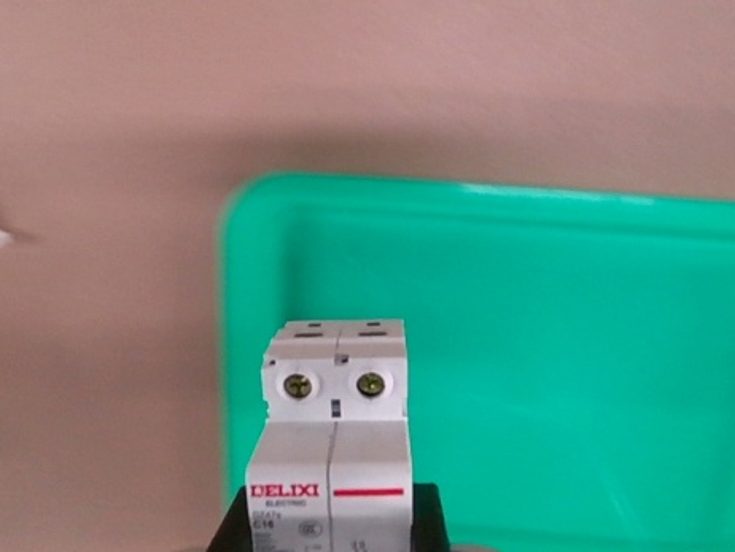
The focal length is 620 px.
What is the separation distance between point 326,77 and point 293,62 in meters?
0.018

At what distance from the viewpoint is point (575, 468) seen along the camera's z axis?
0.364 metres

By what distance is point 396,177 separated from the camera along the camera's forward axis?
0.296m

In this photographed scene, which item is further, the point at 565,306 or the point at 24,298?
the point at 24,298

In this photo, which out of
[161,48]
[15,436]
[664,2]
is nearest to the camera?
[664,2]

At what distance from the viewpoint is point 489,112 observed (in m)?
0.311

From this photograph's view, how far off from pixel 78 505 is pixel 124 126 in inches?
9.81

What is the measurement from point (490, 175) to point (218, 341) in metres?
0.180

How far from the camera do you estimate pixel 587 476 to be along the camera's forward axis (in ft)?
1.198

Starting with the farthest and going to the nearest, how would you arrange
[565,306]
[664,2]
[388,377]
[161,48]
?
1. [565,306]
2. [161,48]
3. [664,2]
4. [388,377]

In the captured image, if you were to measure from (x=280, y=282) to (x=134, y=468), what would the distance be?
0.531 feet

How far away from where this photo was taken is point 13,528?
0.411 metres

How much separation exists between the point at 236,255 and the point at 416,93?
0.123 metres

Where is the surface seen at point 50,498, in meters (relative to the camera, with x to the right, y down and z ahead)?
(-0.209, 0.146, 0.401)

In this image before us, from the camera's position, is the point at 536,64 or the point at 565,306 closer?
the point at 536,64

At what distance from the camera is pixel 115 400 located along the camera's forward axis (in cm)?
37.6

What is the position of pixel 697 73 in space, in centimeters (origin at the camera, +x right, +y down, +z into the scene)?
(16.1, -9.8, 29.7)

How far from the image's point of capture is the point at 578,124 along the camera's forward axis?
309 mm

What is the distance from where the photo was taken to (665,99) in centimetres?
30.2

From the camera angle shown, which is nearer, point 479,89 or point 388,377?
point 388,377

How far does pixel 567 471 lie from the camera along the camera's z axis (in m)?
0.365

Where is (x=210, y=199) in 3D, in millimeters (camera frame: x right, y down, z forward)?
(-85, -41, 335)
